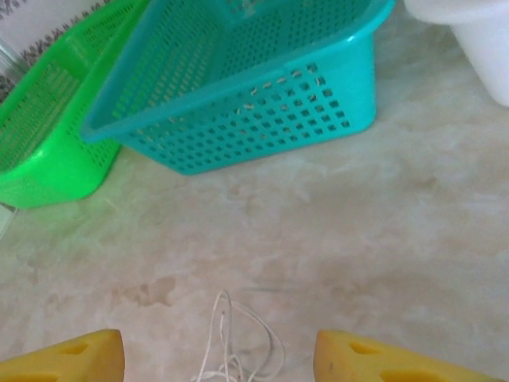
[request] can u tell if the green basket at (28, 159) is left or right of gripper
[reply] left
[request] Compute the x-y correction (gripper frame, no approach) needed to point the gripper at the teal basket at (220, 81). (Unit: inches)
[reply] right 0.1 in / up 1.4 in
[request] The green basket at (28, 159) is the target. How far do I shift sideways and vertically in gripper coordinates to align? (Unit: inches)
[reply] left 7.7 in / down 2.2 in
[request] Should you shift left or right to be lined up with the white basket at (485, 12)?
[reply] right
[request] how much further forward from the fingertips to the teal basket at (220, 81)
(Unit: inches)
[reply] 7.5 in
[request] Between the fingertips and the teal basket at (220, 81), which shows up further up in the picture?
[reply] the teal basket at (220, 81)
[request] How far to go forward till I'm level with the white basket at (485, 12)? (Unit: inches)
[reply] 4.4 in
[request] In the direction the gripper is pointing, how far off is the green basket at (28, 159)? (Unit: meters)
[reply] 0.307 m
